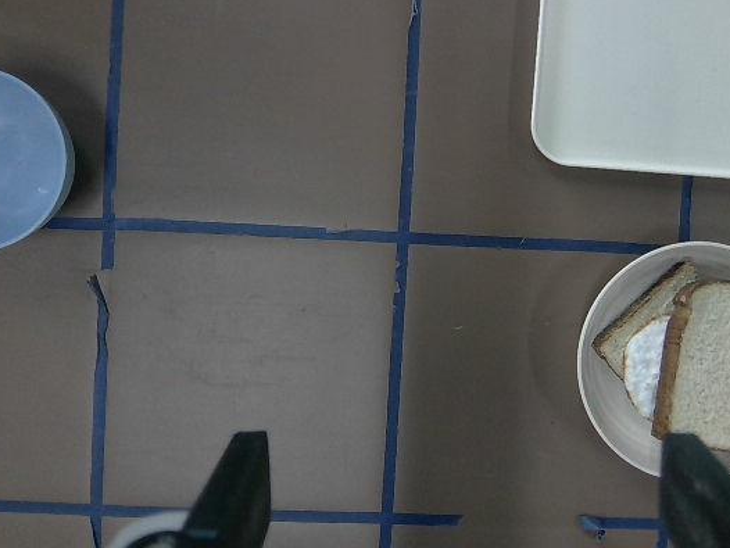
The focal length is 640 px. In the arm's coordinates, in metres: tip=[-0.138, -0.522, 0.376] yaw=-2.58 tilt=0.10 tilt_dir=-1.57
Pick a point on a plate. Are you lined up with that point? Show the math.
Plate: at (603, 368)
Spot straight below the gripper: (402, 276)
Offset right in the picture ≈ 0.168 m
Offset up in the picture ≈ -0.080 m
Picture right, in the arm's axes = (cos(yaw), sin(yaw)) = (cos(-2.58), sin(-2.58)) = (-0.846, -0.533)
Picture up, in the arm's axes = (-sin(yaw), cos(yaw)) = (0.533, -0.846)
Move = offset right · picture right + offset up · picture up = 0.168 · (-0.846, -0.533) + (-0.080) · (0.533, -0.846) = (-0.185, -0.022) m
Target = tip + move = (-0.138, -0.522) + (-0.185, -0.022) = (-0.323, -0.544) m
Distance to move = √((-0.185)² + (-0.022)²) = 0.186 m
Lined up (within 0.02 m)? 0.186 ≥ 0.02, so no
